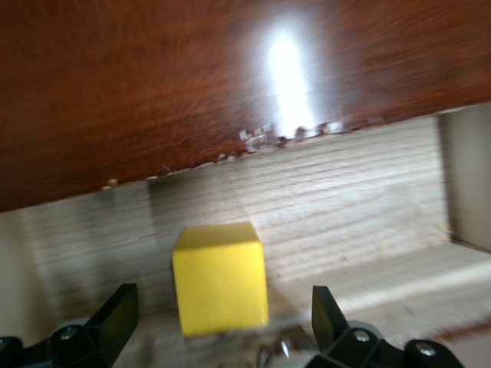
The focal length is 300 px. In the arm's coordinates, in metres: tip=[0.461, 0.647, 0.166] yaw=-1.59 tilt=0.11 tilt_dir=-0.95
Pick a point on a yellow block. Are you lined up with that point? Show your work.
Yellow block: at (217, 260)
Where the gripper would land: (227, 293)
Gap right in the image ≈ -0.005 m
Gap up in the image ≈ 0.022 m
Image right, in the arm's axes = (cos(yaw), sin(yaw)) = (cos(-1.59), sin(-1.59)) = (-0.019, -1.000)
Image up, in the arm's axes = (-sin(yaw), cos(yaw)) = (1.000, -0.019)
Move = gap right × image right + gap up × image up = -0.005 × (-0.019, -1.000) + 0.022 × (1.000, -0.019) = (0.022, 0.005) m
New position = tip + move = (0.461, 0.647) + (0.022, 0.005) = (0.483, 0.652) m
Distance to move = √(0.022² + 0.005²) = 0.023 m
Lined up (within 0.02 m)? 0.023 ≥ 0.02, so no
